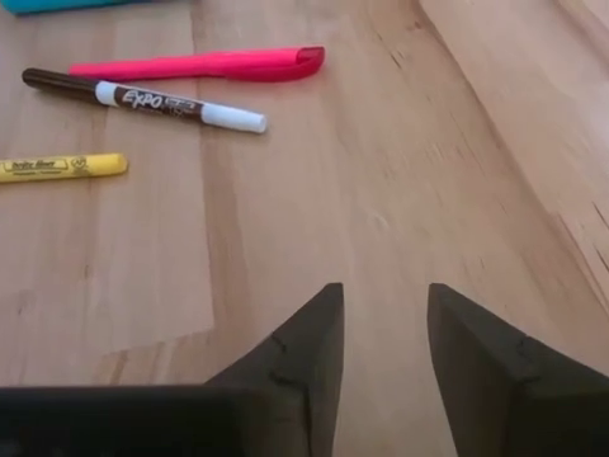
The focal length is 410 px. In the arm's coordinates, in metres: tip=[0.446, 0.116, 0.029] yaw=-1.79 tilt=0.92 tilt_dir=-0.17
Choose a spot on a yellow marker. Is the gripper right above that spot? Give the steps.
Yellow marker: at (19, 170)
Where the gripper would land: (386, 345)
Error right in the picture ≈ -0.160 m
Error up in the picture ≈ 0.074 m
Picture right, in the arm's axes = (cos(yaw), sin(yaw)) = (cos(-1.79), sin(-1.79)) = (-0.217, -0.976)
Picture up, in the arm's axes = (-sin(yaw), cos(yaw)) = (0.976, -0.217)
Move = error right * picture right + error up * picture up = -0.160 * (-0.217, -0.976) + 0.074 * (0.976, -0.217) = (0.107, 0.140) m
New position = tip + move = (0.446, 0.116) + (0.107, 0.140) = (0.553, 0.256) m
Distance to move = sqrt(0.107^2 + 0.140^2) = 0.176 m
Lined up (within 0.02 m)? 0.176 >= 0.02, so no
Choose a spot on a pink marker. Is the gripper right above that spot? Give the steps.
Pink marker: at (265, 65)
Where the gripper would land: (386, 345)
Error right in the picture ≈ -0.057 m
Error up in the picture ≈ 0.140 m
Picture right, in the arm's axes = (cos(yaw), sin(yaw)) = (cos(-1.79), sin(-1.79)) = (-0.217, -0.976)
Picture up, in the arm's axes = (-sin(yaw), cos(yaw)) = (0.976, -0.217)
Move = error right * picture right + error up * picture up = -0.057 * (-0.217, -0.976) + 0.140 * (0.976, -0.217) = (0.149, 0.025) m
New position = tip + move = (0.446, 0.116) + (0.149, 0.025) = (0.595, 0.141) m
Distance to move = sqrt(0.149^2 + 0.025^2) = 0.151 m
Lined up (within 0.02 m)? 0.151 >= 0.02, so no
